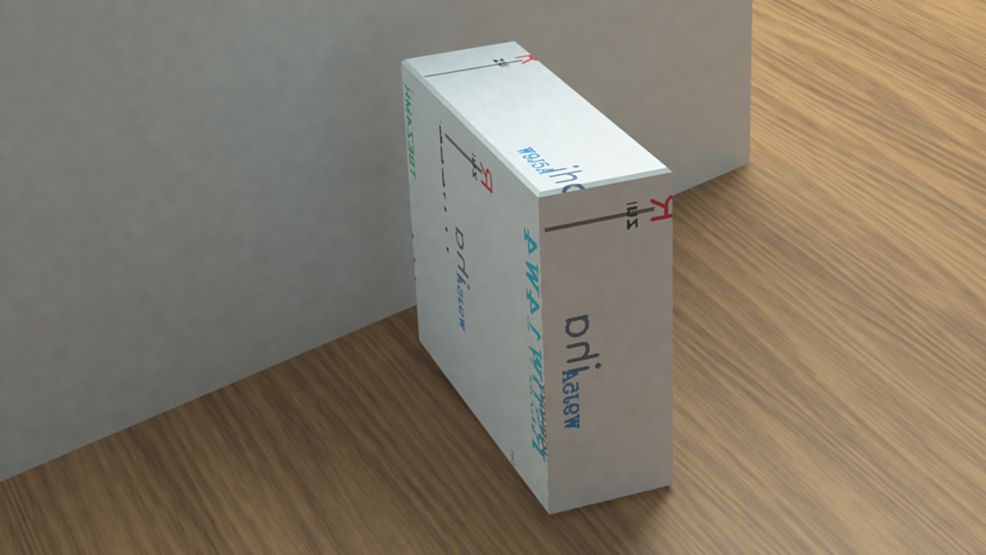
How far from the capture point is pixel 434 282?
450 millimetres

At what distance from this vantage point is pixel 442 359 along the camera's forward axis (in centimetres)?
45.6

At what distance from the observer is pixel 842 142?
1.882 feet

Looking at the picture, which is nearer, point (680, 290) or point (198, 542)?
point (198, 542)

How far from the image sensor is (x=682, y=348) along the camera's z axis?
46.5cm

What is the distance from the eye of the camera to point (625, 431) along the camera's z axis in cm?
40.0

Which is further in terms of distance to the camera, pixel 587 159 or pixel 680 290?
pixel 680 290

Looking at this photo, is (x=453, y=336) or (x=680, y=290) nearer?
(x=453, y=336)

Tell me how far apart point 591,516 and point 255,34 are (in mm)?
129

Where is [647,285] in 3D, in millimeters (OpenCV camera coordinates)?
(30, 2, 387)

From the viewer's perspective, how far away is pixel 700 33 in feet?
1.744

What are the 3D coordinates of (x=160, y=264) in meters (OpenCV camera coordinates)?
(-0.073, -0.003, 0.434)

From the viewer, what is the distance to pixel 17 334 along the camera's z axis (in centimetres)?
41.5

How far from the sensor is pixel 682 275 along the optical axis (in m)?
0.500

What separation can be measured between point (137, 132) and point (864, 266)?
0.190 m

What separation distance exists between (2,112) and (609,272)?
126 millimetres

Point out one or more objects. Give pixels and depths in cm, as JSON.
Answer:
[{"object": "box", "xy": [543, 272], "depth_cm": 37.8}]

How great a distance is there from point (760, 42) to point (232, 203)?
265 millimetres
